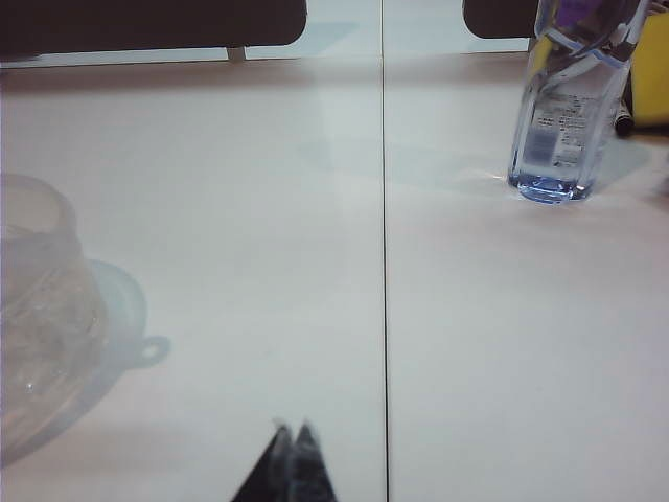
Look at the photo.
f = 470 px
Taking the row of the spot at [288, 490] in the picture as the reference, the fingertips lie above it.
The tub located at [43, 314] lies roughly 18 centimetres from the fingertips.
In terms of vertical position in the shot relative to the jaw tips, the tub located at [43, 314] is further up.
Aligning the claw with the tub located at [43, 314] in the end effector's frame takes 13 centimetres to the left and 6 centimetres down.
